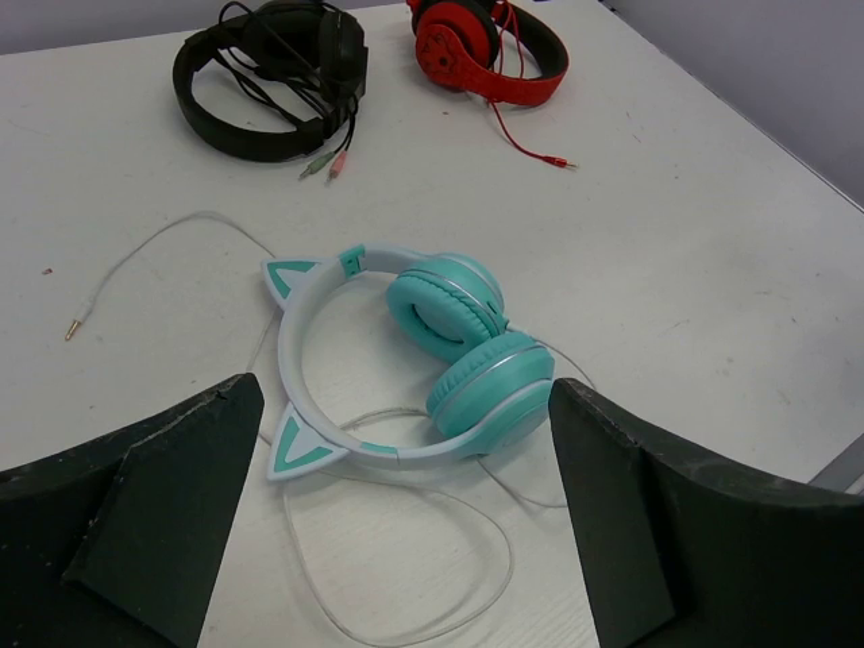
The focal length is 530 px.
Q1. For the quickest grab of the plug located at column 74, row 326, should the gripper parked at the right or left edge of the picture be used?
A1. left

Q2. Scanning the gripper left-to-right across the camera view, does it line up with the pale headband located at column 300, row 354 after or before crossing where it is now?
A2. before

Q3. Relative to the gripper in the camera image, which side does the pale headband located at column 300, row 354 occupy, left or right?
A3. left

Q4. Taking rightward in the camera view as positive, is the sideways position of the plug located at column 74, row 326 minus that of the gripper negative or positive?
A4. negative

